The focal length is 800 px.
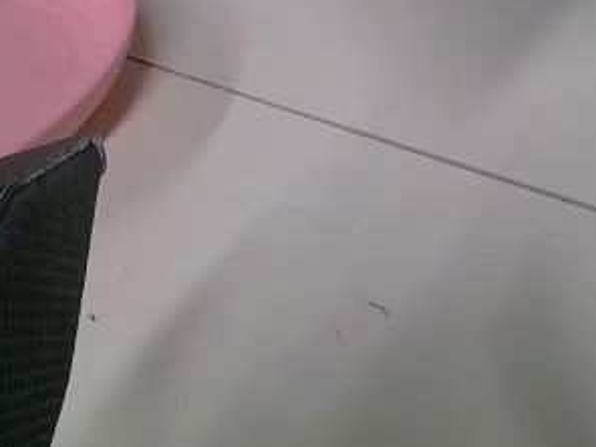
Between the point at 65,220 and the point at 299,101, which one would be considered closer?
the point at 65,220

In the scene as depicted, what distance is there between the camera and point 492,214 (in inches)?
9.59

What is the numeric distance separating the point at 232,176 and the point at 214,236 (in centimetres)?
2.7

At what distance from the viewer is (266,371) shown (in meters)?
0.208

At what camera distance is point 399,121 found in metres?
0.276

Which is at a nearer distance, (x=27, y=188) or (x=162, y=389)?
(x=27, y=188)

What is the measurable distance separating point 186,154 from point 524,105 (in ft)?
0.393

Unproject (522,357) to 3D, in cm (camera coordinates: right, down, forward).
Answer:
(5.6, 3.3, 20.7)

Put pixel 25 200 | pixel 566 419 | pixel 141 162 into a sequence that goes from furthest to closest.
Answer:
pixel 141 162 > pixel 566 419 > pixel 25 200

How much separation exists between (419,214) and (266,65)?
0.311 feet

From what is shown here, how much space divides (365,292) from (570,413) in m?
0.060

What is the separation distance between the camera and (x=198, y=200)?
25.3cm

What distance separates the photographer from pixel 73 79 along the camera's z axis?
0.289 metres

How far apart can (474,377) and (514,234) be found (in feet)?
0.172

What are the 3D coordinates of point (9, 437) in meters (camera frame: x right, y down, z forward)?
(-0.026, 0.019, 0.073)

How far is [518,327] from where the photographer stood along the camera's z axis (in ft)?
0.700

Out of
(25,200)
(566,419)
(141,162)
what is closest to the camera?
(25,200)

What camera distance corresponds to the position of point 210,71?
298 millimetres

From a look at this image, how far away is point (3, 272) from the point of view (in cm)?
7.1

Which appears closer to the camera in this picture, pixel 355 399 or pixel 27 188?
pixel 27 188

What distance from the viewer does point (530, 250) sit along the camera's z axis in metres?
0.233

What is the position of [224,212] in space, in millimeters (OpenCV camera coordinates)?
(-23, -4, 248)

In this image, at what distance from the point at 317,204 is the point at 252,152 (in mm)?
33
